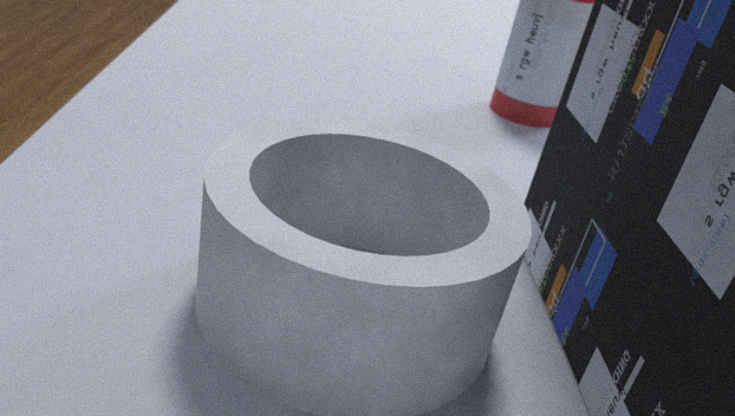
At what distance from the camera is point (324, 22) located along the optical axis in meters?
0.551

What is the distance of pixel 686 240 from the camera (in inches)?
6.57

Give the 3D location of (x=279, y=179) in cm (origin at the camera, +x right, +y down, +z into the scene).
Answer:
(-3.1, -1.0, 22.9)

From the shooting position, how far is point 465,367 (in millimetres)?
192

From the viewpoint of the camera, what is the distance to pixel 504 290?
0.186 metres

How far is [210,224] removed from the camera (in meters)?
0.183

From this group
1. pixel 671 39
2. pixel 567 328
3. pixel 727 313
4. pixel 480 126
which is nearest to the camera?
pixel 727 313

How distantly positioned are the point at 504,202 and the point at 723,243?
0.072m

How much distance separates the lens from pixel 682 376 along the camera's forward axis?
16.0 centimetres

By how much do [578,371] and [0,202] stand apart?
0.215m

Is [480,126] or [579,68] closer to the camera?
[579,68]

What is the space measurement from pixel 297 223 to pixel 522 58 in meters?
0.223

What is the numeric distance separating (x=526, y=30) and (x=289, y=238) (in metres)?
0.283

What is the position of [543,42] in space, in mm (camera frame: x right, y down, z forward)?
(107, -100, 395)

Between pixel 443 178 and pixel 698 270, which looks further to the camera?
pixel 443 178

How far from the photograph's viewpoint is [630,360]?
184 mm

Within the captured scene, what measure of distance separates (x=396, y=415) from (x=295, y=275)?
0.055 metres

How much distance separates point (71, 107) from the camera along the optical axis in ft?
1.056

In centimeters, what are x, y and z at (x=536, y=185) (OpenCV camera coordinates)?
(7.2, -1.0, 27.7)

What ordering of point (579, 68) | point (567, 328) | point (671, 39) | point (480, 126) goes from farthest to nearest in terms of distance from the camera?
point (480, 126), point (579, 68), point (567, 328), point (671, 39)

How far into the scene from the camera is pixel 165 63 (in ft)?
1.305

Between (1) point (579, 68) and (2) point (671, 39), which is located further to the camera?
(1) point (579, 68)

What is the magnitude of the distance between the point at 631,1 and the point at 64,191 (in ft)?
0.721
